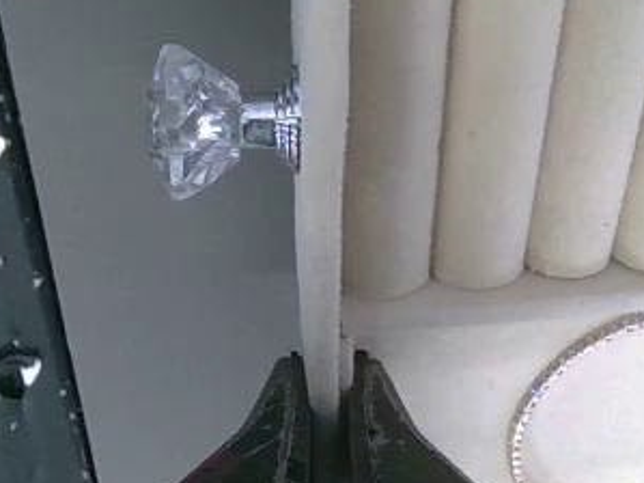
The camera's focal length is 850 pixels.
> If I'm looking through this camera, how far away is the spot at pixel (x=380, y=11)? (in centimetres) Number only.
15.1
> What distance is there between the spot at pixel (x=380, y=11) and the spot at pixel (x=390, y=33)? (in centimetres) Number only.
0.4
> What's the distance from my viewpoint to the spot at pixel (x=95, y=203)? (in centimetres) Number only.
20.4
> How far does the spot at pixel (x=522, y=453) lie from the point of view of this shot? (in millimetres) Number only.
215
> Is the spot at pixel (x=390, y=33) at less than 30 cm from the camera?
yes
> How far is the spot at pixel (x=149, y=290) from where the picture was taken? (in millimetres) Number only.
221
